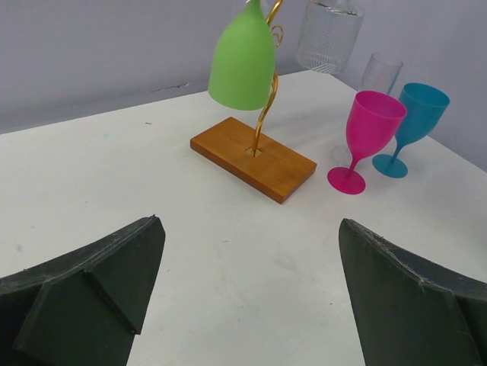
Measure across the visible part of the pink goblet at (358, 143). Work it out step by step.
True size ~ 18.3 cm
Endpoints: (335, 187), (386, 94)
Size in pixels = sqrt((386 - 335)**2 + (187 - 94)**2) = 106 px
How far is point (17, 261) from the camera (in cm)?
41.2
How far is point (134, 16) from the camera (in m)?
0.635
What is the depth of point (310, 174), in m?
0.611
